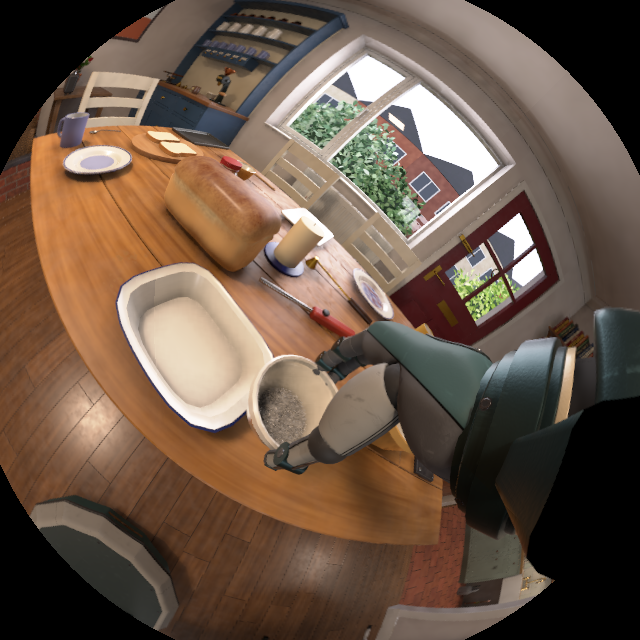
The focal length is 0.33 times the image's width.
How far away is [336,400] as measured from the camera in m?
0.088

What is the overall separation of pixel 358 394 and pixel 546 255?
206.3 centimetres

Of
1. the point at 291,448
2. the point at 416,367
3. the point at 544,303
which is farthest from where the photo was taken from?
the point at 544,303

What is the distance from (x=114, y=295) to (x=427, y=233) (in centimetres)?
162.9

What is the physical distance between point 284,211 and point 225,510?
1.190 m

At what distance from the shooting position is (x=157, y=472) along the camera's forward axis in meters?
0.499

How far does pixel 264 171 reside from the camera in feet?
3.483

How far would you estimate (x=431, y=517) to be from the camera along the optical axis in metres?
0.302

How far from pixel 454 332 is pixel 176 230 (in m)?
1.902

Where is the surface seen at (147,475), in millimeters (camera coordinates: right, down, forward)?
(-668, 602, 460)

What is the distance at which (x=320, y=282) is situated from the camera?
53.3 centimetres

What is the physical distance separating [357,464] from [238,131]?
2104 millimetres

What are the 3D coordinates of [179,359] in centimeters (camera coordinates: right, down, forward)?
(-16.2, 4.5, 20.3)

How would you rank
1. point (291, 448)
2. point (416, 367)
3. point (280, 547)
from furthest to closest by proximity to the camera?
point (280, 547), point (291, 448), point (416, 367)

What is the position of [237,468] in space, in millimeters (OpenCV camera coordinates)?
(-91, 163, 180)

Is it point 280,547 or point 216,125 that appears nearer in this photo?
point 280,547

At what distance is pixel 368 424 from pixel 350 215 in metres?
1.407

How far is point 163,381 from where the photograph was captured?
0.524 ft

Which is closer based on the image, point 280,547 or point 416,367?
point 416,367

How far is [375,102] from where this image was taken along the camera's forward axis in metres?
0.939

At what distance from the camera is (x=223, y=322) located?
0.262 meters

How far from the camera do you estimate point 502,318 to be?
133.2 centimetres

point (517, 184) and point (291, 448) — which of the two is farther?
point (517, 184)
